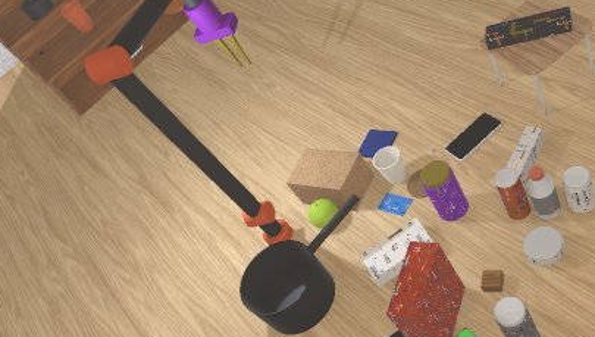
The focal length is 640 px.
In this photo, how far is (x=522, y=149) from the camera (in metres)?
1.466

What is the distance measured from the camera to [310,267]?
1.616 m

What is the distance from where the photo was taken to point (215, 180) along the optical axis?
1540 mm

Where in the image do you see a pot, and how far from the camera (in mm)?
(288, 278), 1628 mm

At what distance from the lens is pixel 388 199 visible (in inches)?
64.30

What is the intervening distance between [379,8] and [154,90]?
3.037 ft

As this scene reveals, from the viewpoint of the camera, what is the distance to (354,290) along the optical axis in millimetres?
1504

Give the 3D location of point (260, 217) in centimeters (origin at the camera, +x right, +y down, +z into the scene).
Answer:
(-9.1, 12.4, 163.9)

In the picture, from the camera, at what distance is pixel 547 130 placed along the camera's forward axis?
1518 mm

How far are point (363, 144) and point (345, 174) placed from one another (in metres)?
0.199

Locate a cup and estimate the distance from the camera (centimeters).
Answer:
(387,161), 166.6 centimeters

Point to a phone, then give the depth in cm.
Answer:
(473, 137), 161.1 cm

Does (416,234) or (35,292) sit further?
(35,292)

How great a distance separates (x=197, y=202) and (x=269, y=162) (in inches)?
10.08

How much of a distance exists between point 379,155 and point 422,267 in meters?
0.488

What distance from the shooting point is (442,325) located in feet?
4.124

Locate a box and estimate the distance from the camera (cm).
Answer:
(329, 177), 164.9 cm

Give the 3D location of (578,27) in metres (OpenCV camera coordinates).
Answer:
(0.655, -0.333, 1.461)

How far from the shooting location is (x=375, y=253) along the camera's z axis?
58.81 inches
